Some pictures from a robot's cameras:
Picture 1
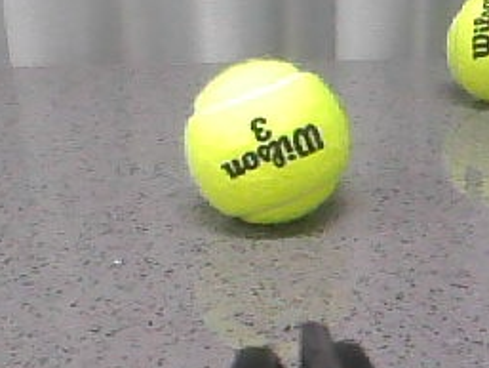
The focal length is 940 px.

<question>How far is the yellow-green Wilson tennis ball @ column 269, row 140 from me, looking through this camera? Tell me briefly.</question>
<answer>33.9 cm from the camera.</answer>
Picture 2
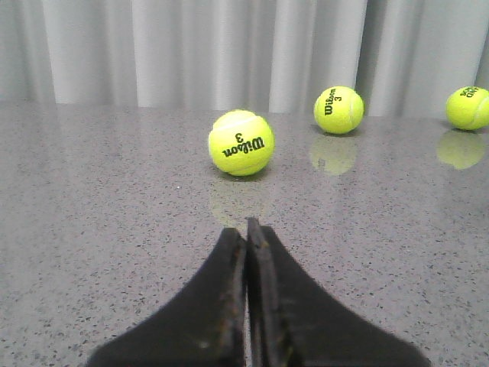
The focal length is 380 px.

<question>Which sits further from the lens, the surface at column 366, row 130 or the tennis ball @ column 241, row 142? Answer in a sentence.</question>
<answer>The surface at column 366, row 130 is farther.</answer>
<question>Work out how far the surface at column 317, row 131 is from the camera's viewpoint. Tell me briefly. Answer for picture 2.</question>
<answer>53.1 cm from the camera.</answer>
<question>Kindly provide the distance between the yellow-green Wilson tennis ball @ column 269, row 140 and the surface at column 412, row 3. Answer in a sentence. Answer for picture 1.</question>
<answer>They're about 31.8 cm apart.</answer>
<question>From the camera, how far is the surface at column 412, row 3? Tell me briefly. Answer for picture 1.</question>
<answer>Looks like 62.1 cm.</answer>
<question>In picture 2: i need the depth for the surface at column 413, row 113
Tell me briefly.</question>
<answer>65.0 cm from the camera.</answer>
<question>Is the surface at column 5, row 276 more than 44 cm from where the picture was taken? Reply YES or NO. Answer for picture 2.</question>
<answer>NO.</answer>
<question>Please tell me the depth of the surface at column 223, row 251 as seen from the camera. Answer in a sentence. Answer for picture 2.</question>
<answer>The depth is 9.6 cm.</answer>
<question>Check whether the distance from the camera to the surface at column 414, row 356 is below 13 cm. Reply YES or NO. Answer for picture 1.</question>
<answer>NO.</answer>
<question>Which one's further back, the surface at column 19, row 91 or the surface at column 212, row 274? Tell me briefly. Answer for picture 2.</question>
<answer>the surface at column 19, row 91</answer>
